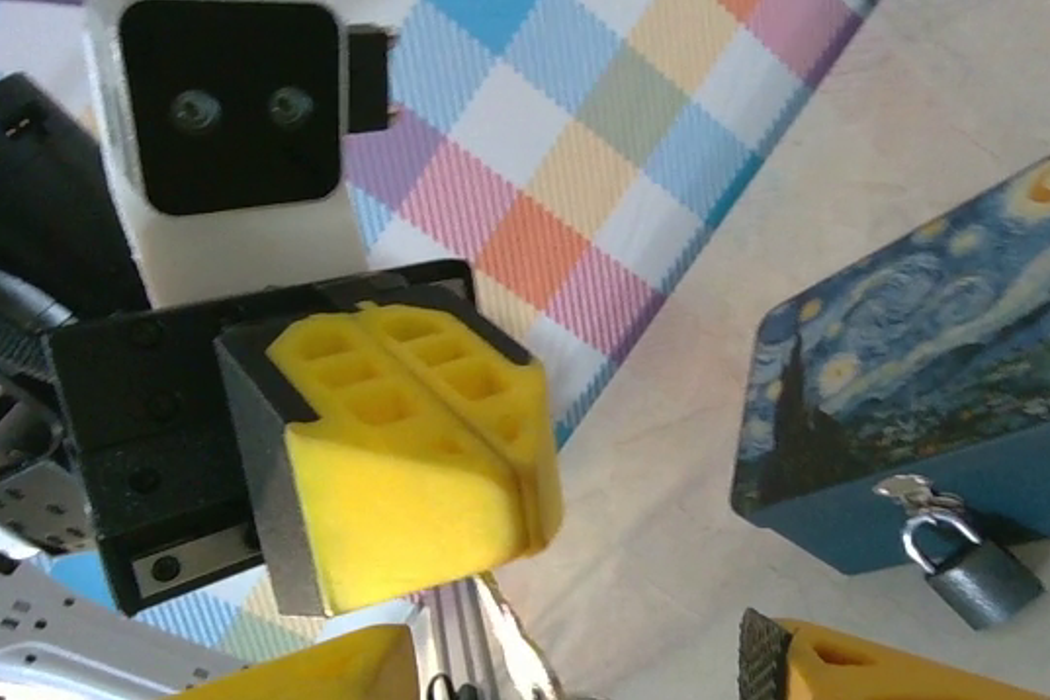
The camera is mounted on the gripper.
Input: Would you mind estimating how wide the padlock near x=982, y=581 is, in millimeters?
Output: Best guess: 30 millimeters.
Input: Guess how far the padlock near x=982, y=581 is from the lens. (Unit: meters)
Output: I'd say 0.294 meters.
